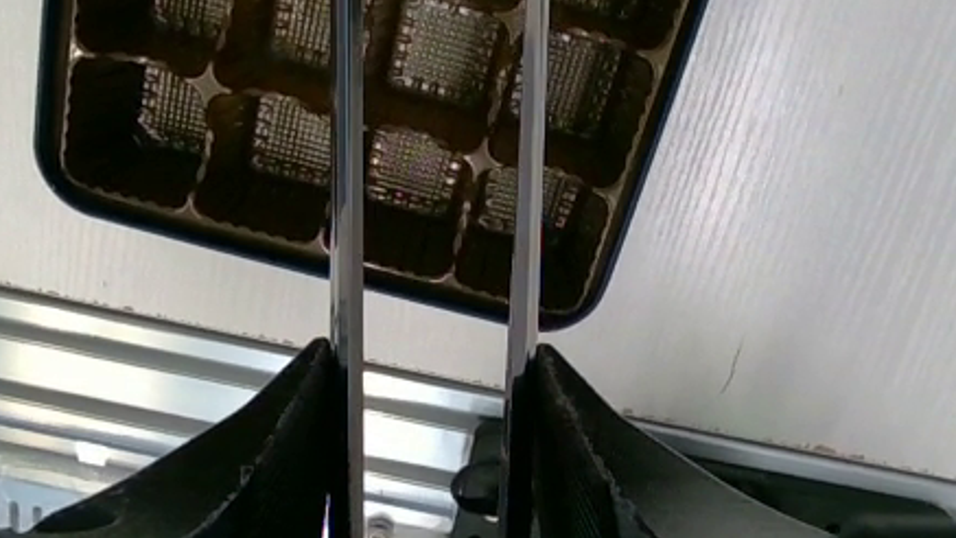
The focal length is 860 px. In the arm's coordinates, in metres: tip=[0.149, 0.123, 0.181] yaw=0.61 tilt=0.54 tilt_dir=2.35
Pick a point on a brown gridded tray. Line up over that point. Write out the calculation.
Brown gridded tray: pixel (189, 18)
Going straight down, the gripper lands at: (478, 181)
Error right in the image: about -0.103 m
Error up in the image: about 0.044 m
Image right, in the arm's axes = (cos(yaw), sin(yaw)) = (cos(0.61), sin(0.61)) = (0.820, 0.573)
Image up, in the arm's axes = (-sin(yaw), cos(yaw)) = (-0.573, 0.820)
Move = error right * image right + error up * image up = -0.103 * (0.820, 0.573) + 0.044 * (-0.573, 0.820) = (-0.110, -0.023) m
New position = tip + move = (0.149, 0.123) + (-0.110, -0.023) = (0.039, 0.100) m
Distance to move = sqrt((-0.110)^2 + (-0.023)^2) = 0.112 m
Lined up before moving (within 0.02 m)? 0.112 >= 0.02, so no
